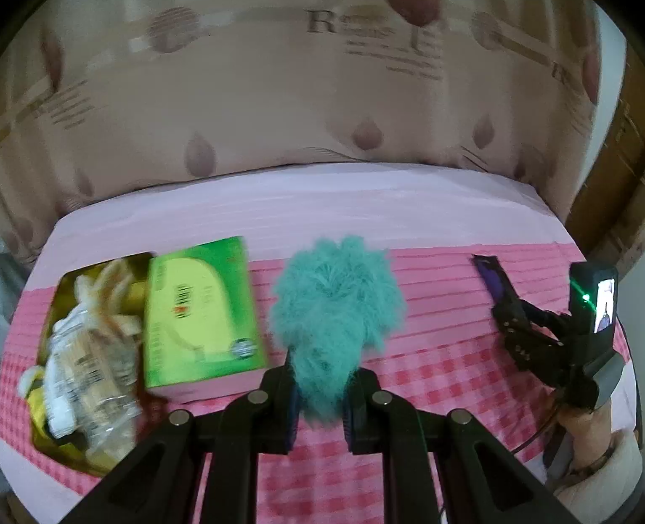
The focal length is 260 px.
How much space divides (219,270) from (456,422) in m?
0.21

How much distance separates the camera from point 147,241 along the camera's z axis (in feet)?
1.05

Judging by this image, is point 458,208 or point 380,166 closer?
point 458,208

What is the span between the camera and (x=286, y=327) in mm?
123

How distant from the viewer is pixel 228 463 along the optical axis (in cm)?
4.6

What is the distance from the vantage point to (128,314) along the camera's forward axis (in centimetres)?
17.9

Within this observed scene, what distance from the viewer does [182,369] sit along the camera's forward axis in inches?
6.08

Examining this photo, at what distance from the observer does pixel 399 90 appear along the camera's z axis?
0.32 metres

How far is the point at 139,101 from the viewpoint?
253 mm

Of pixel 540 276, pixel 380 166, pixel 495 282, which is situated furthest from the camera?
pixel 380 166

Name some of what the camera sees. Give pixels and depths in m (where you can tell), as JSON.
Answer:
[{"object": "teal fluffy ball", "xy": [336, 299], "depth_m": 0.128}, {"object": "pink tablecloth", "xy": [441, 366], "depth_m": 0.228}, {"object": "tray", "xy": [68, 297]}, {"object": "green tissue pack", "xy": [201, 312], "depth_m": 0.185}]

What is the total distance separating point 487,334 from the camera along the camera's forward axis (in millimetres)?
252

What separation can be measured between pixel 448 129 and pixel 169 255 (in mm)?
468

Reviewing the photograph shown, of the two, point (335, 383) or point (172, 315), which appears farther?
point (172, 315)

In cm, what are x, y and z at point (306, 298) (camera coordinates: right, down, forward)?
(-0.8, 1.8, 13.0)

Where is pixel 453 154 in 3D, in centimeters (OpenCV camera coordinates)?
(25.5, -21.3, 42.8)

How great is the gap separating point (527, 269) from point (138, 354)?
0.52 m

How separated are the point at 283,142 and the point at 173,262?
0.26 m
